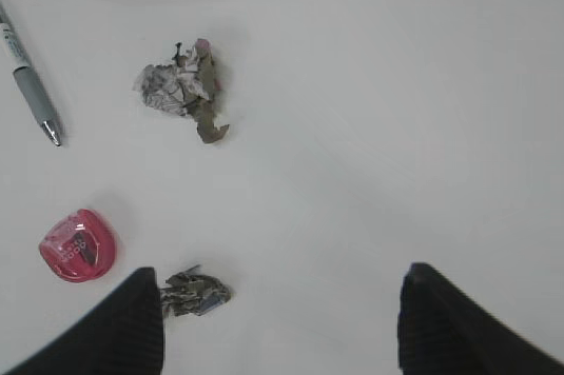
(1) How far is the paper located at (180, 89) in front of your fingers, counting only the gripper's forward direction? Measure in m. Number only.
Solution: 0.215
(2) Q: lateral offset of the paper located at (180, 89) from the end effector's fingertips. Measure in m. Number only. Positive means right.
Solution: -0.056
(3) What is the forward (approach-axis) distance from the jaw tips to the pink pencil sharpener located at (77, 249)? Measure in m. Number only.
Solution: 0.166
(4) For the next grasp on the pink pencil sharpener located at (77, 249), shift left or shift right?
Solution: left
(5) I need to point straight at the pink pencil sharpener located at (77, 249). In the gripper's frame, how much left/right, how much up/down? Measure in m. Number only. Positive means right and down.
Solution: [-0.116, 0.096]
